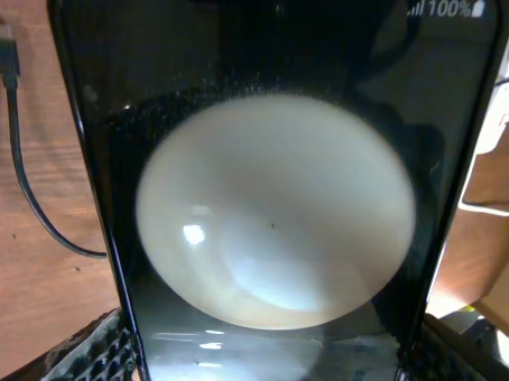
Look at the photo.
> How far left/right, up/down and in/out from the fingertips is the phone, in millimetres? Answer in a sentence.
The three-part move needed to put the fingertips on the phone is 14 mm to the left, 64 mm up and 3 mm back.
